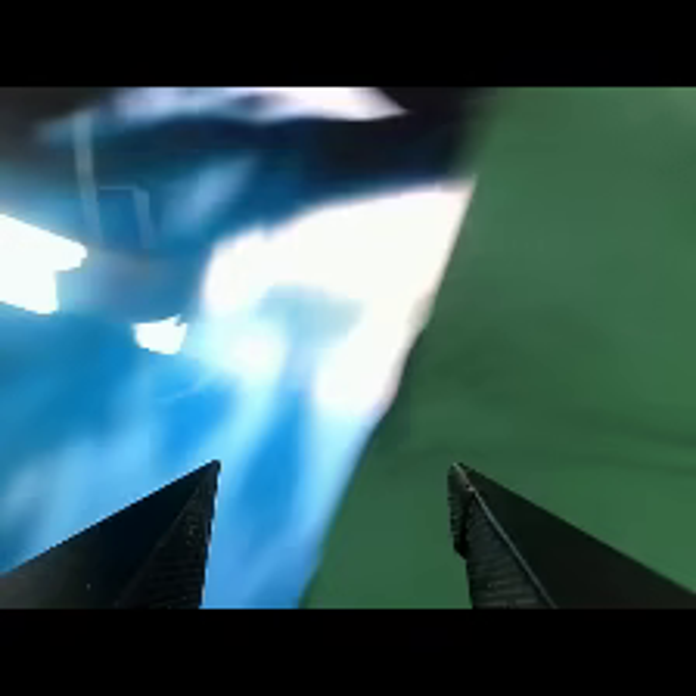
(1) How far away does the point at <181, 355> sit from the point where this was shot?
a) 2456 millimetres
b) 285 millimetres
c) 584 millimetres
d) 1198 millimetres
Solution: b
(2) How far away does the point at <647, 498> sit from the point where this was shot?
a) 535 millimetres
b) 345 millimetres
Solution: b
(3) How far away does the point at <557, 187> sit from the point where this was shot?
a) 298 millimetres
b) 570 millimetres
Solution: a
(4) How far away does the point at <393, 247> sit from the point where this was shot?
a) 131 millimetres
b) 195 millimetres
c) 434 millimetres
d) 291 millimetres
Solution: d
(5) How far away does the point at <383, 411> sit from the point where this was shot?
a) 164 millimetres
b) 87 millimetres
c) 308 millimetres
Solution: c
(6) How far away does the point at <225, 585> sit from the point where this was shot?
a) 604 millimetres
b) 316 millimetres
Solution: b
